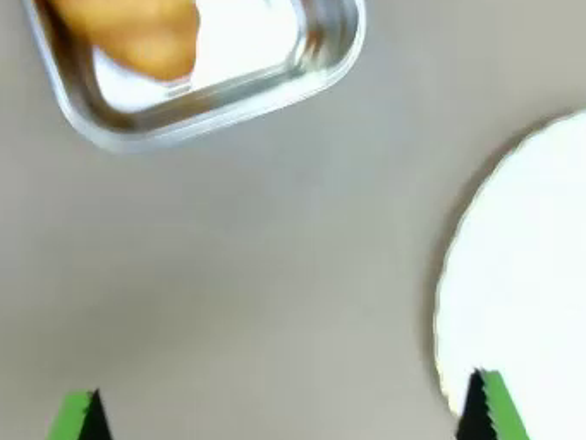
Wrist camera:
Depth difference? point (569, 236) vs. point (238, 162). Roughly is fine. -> 2in.
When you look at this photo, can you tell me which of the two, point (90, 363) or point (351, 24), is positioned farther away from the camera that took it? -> Point (90, 363).
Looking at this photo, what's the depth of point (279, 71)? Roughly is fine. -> 12in.
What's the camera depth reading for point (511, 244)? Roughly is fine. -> 13in.
